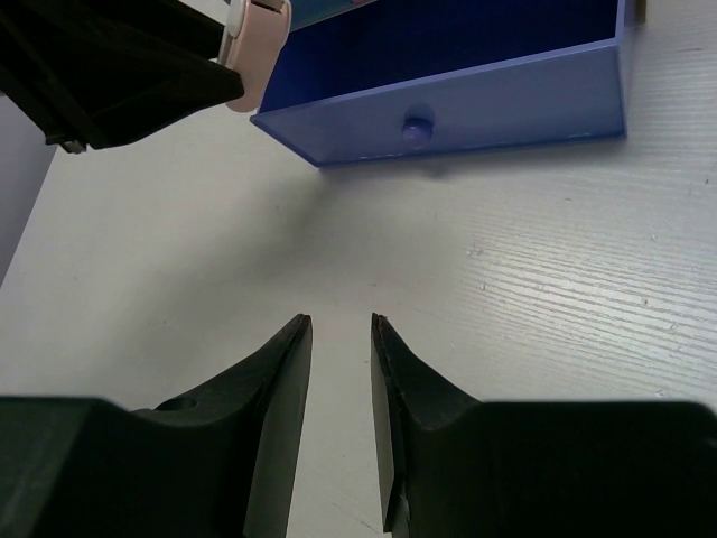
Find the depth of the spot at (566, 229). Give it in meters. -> 0.243 m
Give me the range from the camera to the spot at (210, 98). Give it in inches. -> 9.6 in
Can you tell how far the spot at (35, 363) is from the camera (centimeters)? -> 56.9 cm
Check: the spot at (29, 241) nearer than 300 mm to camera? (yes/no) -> no
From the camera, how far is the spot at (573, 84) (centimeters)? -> 20.5 cm
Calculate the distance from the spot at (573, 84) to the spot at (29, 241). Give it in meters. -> 0.796 m
